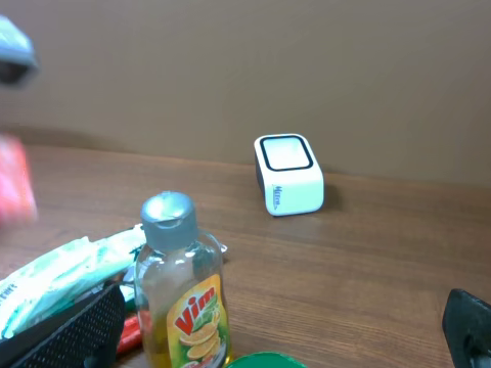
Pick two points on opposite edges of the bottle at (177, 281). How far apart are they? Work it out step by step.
Real size: about 5.3 cm
Endpoints: (135, 286), (221, 276)
Size in the image = sqrt((221 - 135)^2 + (286 - 276)^2) = 87 px
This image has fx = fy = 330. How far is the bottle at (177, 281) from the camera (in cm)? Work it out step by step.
Distance = focal length * real size / size in the image = 330 * 5.3 / 87 = 20.1 cm
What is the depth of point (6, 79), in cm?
24.6
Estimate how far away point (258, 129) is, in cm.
63.5
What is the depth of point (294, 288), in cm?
36.0
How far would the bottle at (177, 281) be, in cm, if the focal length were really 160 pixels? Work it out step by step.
Distance = focal length * real size / size in the image = 160 * 5.3 / 87 = 9.7 cm
